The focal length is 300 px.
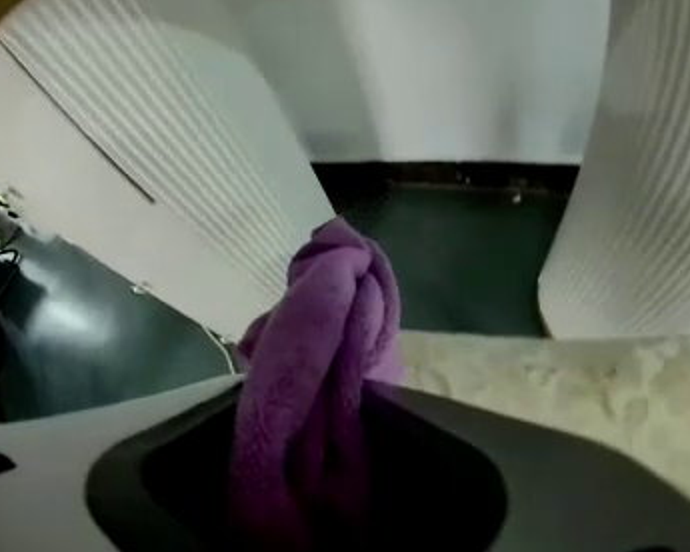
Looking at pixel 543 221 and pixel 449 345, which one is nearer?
pixel 449 345

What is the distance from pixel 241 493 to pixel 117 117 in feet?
1.014

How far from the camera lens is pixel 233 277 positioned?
443 mm

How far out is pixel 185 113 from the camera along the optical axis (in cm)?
25.8

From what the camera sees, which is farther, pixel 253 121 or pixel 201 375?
pixel 201 375

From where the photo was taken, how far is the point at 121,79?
192 mm

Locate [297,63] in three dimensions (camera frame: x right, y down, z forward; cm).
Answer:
(-9.6, -47.5, 56.9)

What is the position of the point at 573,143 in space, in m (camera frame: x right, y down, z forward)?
(0.512, -0.271, 0.559)

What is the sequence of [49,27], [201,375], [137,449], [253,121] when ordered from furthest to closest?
[201,375] > [253,121] > [49,27] > [137,449]

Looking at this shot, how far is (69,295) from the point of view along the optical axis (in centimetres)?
114.4

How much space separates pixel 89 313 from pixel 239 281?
3.670 feet

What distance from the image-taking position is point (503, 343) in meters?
0.189

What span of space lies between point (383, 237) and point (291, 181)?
365 millimetres

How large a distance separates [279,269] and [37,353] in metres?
1.552

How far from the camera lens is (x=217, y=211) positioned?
352mm

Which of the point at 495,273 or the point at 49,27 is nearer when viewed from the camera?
the point at 49,27

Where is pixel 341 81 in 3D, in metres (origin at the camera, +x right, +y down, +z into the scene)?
(0.002, -0.433, 0.591)

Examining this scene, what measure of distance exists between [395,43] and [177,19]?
1.423 ft

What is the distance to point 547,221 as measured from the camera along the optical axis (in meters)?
0.678

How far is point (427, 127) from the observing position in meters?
0.648

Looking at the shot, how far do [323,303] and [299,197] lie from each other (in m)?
0.438

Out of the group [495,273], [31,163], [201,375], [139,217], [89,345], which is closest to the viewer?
[31,163]

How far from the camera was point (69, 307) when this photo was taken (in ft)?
3.629
